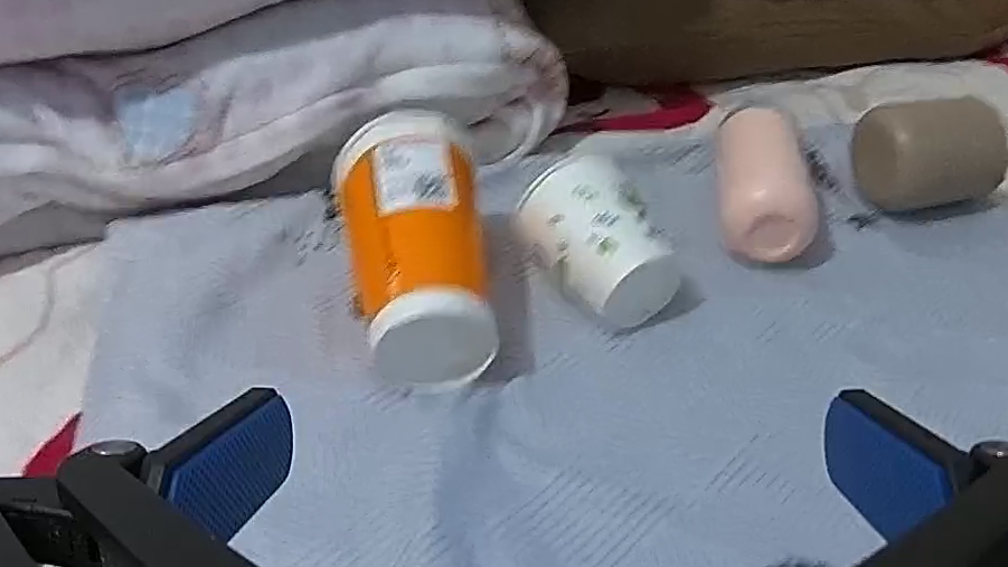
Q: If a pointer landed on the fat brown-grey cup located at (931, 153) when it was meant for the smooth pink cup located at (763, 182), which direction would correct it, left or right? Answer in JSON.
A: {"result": "left"}
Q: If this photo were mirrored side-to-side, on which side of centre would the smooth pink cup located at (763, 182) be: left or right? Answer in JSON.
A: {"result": "left"}
